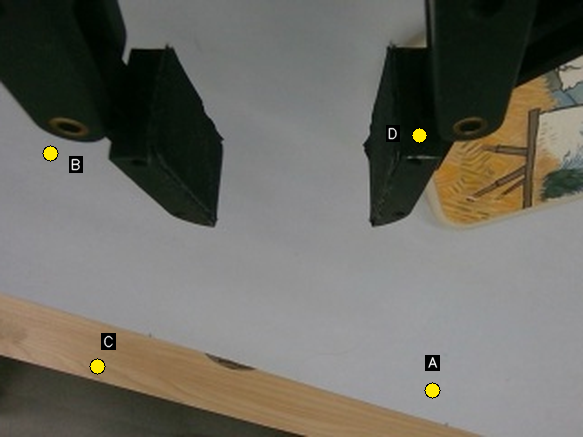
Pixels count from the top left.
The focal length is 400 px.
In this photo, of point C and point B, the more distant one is point C.
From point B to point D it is 6.4 inches.
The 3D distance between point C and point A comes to 9.2 inches.
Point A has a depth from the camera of 9.5 inches.
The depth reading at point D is 2.7 inches.
